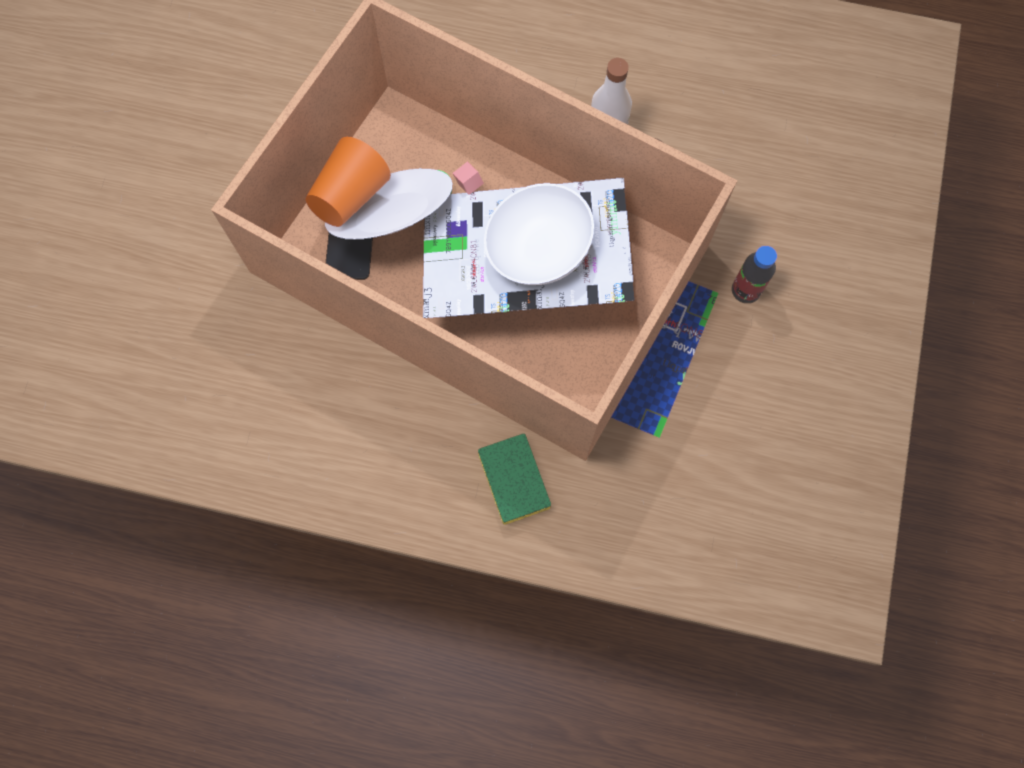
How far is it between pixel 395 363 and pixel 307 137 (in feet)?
1.181

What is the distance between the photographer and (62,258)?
163.6 centimetres

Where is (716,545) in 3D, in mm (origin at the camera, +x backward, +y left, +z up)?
(-1508, -296, -234)

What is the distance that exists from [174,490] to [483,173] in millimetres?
685

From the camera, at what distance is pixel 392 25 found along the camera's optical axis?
5.042 feet

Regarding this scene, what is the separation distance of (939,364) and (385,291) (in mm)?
1386

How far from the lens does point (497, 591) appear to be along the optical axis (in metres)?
2.216

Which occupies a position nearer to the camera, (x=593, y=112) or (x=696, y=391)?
(x=593, y=112)

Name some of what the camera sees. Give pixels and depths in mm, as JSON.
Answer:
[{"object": "cube", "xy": [468, 178], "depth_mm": 1531}, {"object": "bowl", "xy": [539, 234], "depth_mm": 1496}]

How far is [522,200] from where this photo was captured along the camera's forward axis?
148.9 centimetres

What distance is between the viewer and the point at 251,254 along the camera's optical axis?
152.0cm

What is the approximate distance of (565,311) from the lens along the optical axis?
1608 millimetres

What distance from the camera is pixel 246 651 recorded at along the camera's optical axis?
85.83 inches

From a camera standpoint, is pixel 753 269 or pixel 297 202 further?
pixel 297 202

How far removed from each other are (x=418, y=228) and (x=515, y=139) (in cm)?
20.8

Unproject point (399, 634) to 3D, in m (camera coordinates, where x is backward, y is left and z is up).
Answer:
(-2.190, 0.237, -0.527)

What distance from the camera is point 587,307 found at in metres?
1.610
